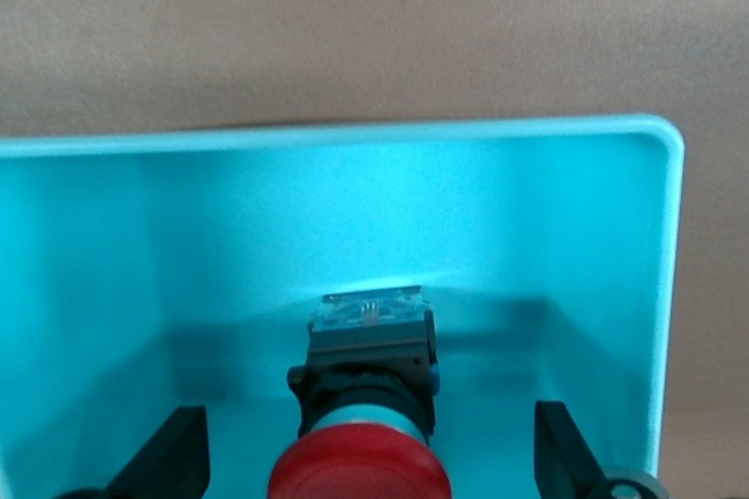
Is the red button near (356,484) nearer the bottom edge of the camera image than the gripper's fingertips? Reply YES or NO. YES
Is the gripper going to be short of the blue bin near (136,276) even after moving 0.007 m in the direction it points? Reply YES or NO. YES
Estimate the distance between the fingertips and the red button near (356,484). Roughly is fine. 0.05 m
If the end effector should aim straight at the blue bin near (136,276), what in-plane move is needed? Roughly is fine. left by 0.08 m, then up by 0.04 m
